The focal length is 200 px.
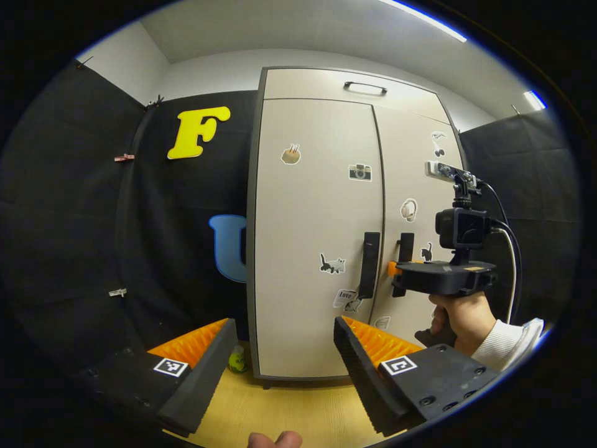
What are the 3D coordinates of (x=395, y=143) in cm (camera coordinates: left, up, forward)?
(-22.5, 20.6, 38.0)

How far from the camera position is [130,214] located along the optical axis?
685mm

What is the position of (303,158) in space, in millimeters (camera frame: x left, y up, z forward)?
(-12, 149, 380)

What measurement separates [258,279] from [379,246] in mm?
247

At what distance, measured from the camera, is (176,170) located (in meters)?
0.731

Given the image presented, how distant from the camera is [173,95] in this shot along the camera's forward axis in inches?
28.01

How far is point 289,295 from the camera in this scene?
0.385m

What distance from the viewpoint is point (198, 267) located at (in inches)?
29.54

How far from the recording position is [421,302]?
382 mm

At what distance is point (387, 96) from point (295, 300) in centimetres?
61.0

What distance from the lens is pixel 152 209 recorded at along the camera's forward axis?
718 mm

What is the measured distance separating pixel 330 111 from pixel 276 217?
300mm

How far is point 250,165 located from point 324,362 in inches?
22.35

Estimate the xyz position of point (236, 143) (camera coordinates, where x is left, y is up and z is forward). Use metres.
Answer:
(0.258, 0.394, 0.758)

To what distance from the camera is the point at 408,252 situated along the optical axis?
13.77 inches

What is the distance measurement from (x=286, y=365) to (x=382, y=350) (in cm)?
46.6

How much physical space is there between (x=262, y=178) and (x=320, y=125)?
185mm

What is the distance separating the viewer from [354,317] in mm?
389
